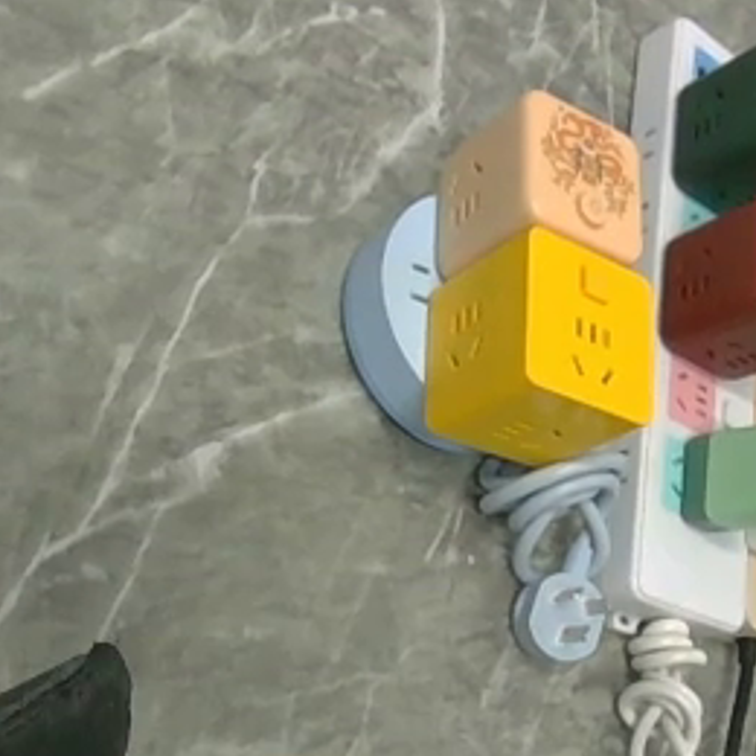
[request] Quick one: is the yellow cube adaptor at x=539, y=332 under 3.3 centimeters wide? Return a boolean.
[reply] false
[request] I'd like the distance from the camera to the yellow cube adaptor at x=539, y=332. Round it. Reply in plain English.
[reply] From the lens, the yellow cube adaptor at x=539, y=332 is about 37 centimeters away.
